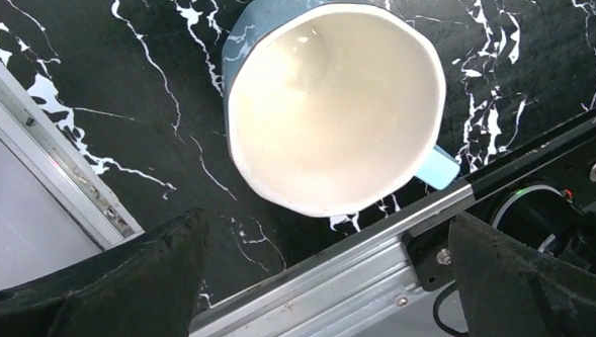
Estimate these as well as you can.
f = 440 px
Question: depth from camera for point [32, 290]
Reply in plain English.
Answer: Estimated at 3.3 inches.

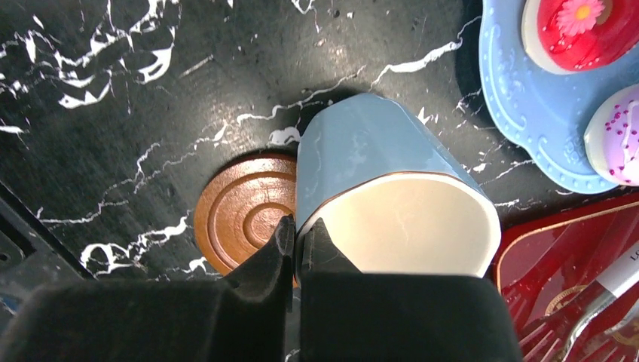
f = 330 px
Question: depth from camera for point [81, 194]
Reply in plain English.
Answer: Estimated at 8.9 inches.

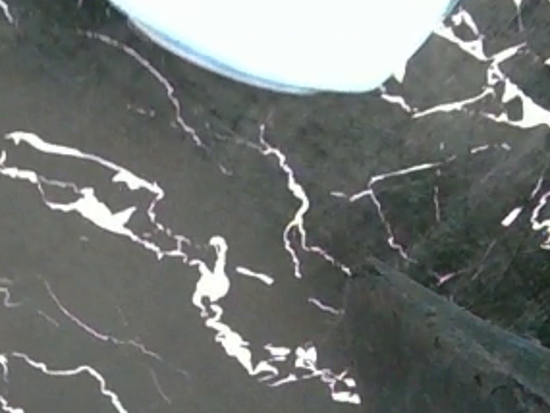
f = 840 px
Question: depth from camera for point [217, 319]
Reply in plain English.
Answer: Estimated at 9.7 inches.

